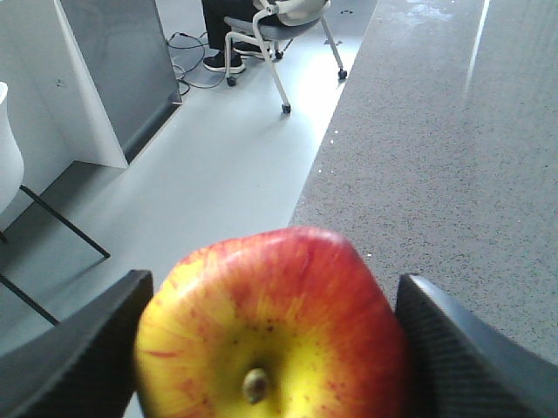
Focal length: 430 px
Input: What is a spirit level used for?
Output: Checking whether a surface is level
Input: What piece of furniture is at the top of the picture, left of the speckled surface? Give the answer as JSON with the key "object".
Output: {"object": "chair"}
Input: Depth check: is point column 191, row 381 in front of the counter located at column 454, row 174 from the camera's point of view?
Output: yes
Input: With point column 120, row 257 as zero, what's the depth of point column 243, row 50? A rough figure will do.
Output: approx. 115 cm
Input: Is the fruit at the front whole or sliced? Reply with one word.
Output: Whole
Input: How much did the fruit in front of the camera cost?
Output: I can't tell its price from the photo.
Input: I'd like the distance from the camera to the apple located at column 279, row 295. A rough figure will do.
Output: approx. 10 cm
